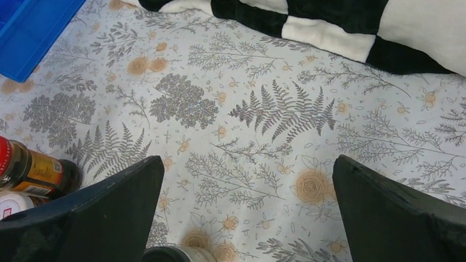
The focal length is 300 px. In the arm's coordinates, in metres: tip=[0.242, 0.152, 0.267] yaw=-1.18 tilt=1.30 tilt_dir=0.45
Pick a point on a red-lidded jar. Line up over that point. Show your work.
Red-lidded jar: pixel (1, 166)
Going straight down, the gripper lands at: (292, 220)
Offset right in the picture ≈ -0.324 m
Offset up in the picture ≈ 0.051 m
Picture right, in the arm's axes = (cos(yaw), sin(yaw)) = (cos(-1.18), sin(-1.18)) = (0.381, -0.925)
Picture up, in the arm's axes = (-sin(yaw), cos(yaw)) = (0.925, 0.381)
Move = offset right × picture right + offset up × picture up = -0.324 × (0.381, -0.925) + 0.051 × (0.925, 0.381) = (-0.076, 0.319) m
Goal = tip + move = (0.242, 0.152) + (-0.076, 0.319) = (0.166, 0.471) m
Distance to move = √((-0.076)² + 0.319²) = 0.328 m
Lined up to begin with (within 0.02 m)? 0.328 ≥ 0.02, so no
